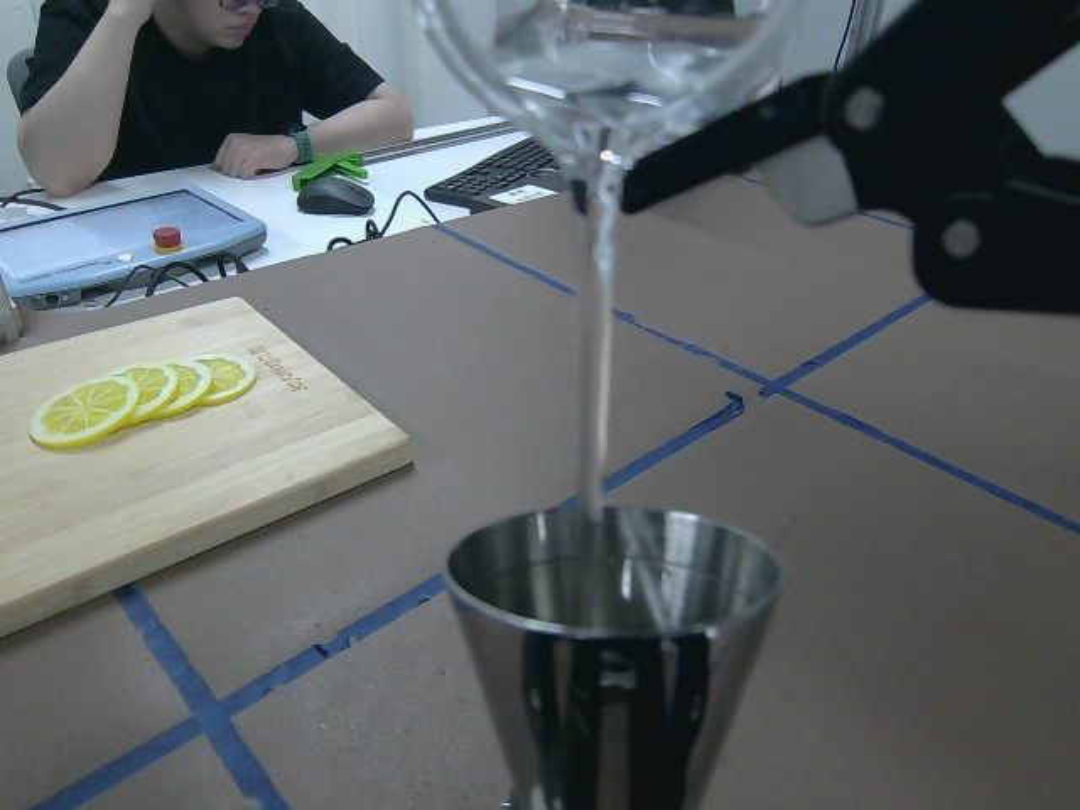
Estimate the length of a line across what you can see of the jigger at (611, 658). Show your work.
Physical span ≈ 4.6 cm
Edge pixels: (473, 658), (753, 658)
Apparent span = 753 - 473 = 280 px
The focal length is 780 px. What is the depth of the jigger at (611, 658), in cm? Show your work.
Depth = focal length · physical span / apparent span = 780 · 4.6 / 280 = 12.8 cm
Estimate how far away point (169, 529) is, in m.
0.372
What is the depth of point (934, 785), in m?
0.292
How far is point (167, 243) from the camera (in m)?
0.878
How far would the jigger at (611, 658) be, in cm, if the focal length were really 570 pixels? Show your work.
Depth = focal length · physical span / apparent span = 570 · 4.6 / 280 = 9.4 cm
